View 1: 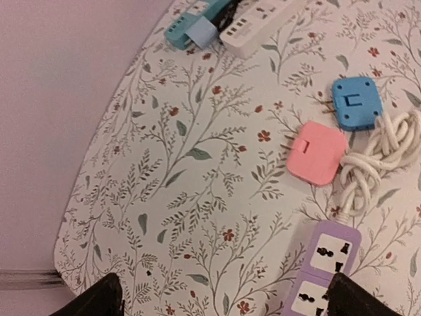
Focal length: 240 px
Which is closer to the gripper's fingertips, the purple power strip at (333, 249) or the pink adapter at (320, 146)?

purple power strip

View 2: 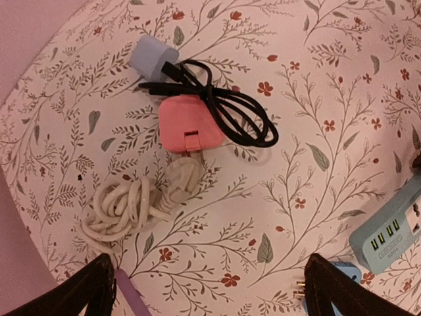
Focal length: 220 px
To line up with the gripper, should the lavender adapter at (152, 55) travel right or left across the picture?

right

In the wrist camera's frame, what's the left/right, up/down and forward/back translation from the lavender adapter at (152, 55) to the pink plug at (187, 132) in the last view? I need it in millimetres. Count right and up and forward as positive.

(38, -81, 8)

